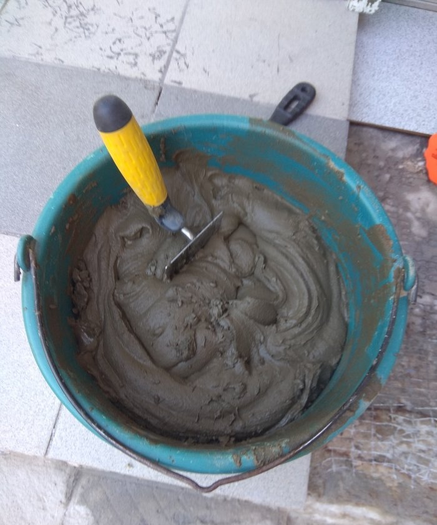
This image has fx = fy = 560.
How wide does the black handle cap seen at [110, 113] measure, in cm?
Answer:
About 2.6 cm
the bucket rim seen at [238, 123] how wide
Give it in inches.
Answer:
About 11.9 in
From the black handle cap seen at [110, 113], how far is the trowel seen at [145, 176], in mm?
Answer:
About 64 mm
